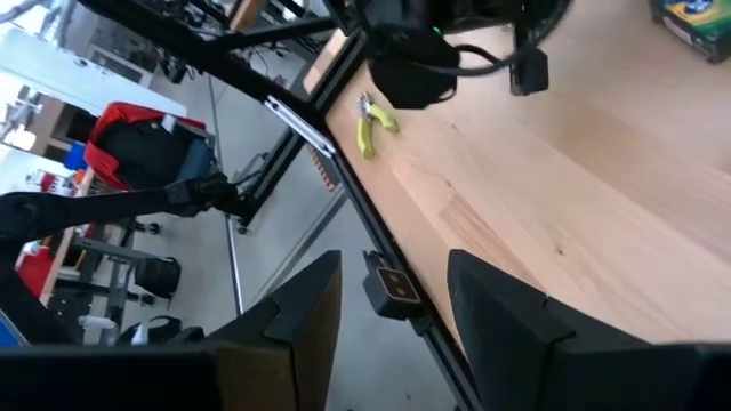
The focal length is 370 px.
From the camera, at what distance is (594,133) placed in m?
0.315

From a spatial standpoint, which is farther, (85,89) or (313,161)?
(85,89)

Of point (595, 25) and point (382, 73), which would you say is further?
point (595, 25)

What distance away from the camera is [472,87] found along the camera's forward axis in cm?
44.3

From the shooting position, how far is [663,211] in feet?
0.855

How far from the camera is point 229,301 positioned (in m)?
2.688

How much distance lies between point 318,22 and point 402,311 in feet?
1.556

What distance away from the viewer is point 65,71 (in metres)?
4.283

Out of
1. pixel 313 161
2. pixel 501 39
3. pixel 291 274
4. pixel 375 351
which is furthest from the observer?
pixel 313 161

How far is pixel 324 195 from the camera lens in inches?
86.78

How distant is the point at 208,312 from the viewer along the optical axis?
2.905 metres

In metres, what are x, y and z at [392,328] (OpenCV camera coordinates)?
(0.118, 0.511, 1.511)

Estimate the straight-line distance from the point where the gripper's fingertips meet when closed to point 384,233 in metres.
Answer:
0.359

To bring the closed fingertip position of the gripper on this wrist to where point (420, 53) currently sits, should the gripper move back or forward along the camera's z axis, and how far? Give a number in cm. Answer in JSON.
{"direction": "forward", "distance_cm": 16.1}

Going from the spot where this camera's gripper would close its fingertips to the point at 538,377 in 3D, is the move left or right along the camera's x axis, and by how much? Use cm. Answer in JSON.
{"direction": "right", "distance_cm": 1.9}

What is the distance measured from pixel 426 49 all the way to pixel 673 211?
0.678 feet

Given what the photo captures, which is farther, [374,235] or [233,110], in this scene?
[233,110]

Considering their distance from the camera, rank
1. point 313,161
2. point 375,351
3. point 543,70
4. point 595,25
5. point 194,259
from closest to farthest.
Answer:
1. point 543,70
2. point 595,25
3. point 375,351
4. point 313,161
5. point 194,259

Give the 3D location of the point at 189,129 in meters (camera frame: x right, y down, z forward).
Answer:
(-1.254, -0.527, 2.666)

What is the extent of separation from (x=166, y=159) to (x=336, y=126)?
2366 mm

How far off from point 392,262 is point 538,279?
0.170 m

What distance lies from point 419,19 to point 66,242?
3995 millimetres

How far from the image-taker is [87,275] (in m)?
3.557

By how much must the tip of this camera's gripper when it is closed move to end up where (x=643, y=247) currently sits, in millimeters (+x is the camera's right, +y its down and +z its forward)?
(189, 13, 153)

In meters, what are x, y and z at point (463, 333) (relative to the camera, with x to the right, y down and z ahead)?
(0.026, 0.033, 0.095)

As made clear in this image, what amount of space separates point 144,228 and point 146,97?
1721 millimetres

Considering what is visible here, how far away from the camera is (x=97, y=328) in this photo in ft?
10.349
